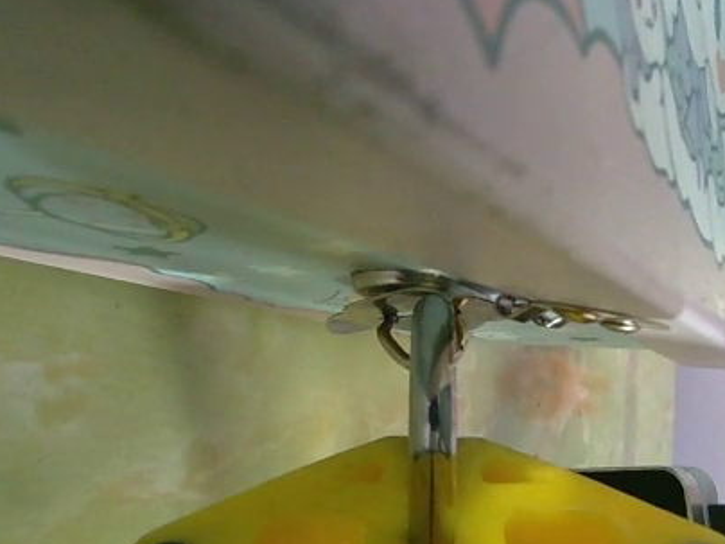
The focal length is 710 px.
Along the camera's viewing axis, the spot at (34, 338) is 10 centimetres out.
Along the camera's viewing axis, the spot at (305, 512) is 7 centimetres out.
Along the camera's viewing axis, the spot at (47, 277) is 10 centimetres out.
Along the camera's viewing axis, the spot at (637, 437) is 43 centimetres out.
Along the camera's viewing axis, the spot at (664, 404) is 52 centimetres out.
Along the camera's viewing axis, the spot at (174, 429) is 12 centimetres out.
